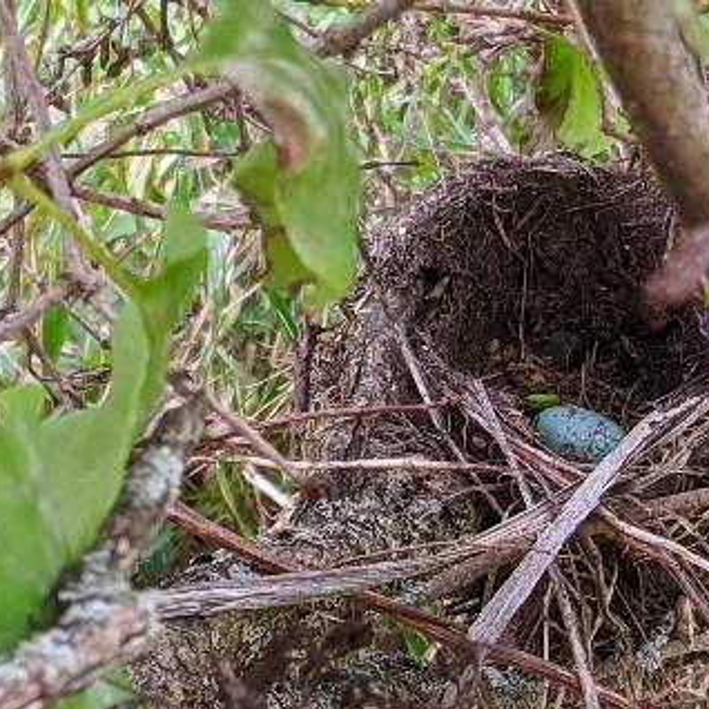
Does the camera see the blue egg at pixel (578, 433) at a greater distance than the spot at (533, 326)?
No

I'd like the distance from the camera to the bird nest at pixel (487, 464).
69.8 centimetres

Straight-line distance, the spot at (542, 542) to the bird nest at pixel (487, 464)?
7.6 centimetres

